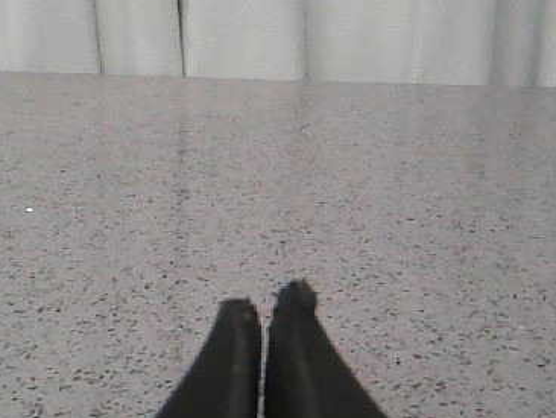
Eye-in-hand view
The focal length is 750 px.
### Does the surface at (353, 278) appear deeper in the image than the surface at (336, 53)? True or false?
false

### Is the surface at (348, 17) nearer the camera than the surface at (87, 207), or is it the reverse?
the surface at (87, 207)

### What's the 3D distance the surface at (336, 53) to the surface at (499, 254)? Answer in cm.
32.0 cm

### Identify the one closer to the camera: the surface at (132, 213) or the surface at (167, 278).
the surface at (167, 278)

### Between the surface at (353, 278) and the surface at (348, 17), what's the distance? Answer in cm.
34.3 cm

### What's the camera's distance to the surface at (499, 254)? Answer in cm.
36.4 cm

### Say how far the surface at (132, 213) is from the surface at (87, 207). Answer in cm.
2.6 cm

